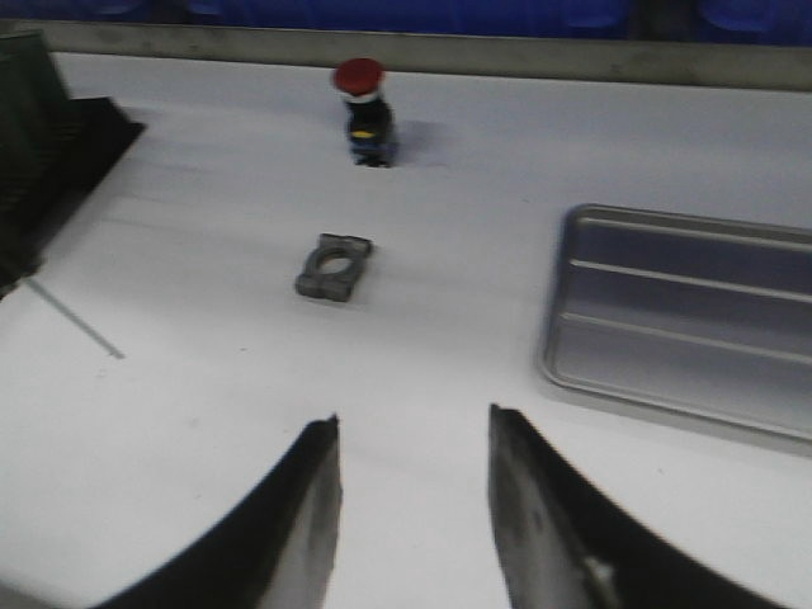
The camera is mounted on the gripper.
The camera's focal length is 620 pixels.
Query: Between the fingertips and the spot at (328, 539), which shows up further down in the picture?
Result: The spot at (328, 539).
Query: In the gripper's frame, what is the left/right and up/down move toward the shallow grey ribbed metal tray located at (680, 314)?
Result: 0.164 m to the right, 0.077 m down.
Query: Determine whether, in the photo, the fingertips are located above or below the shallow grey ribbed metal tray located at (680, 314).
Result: Below.
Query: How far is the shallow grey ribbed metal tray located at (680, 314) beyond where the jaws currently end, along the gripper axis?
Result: About 0.256 m.
